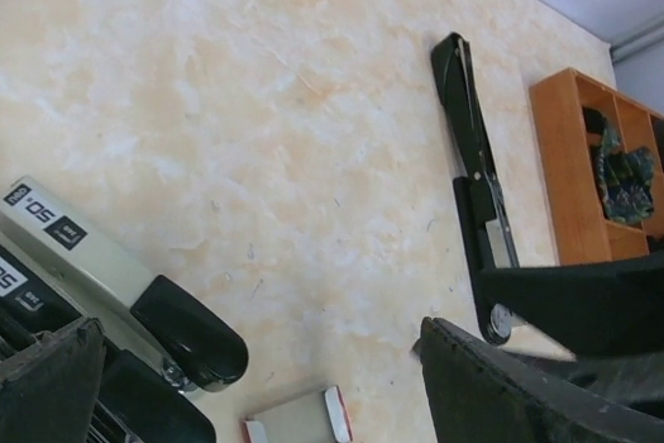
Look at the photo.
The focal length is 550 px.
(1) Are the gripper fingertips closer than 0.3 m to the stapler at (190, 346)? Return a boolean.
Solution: True
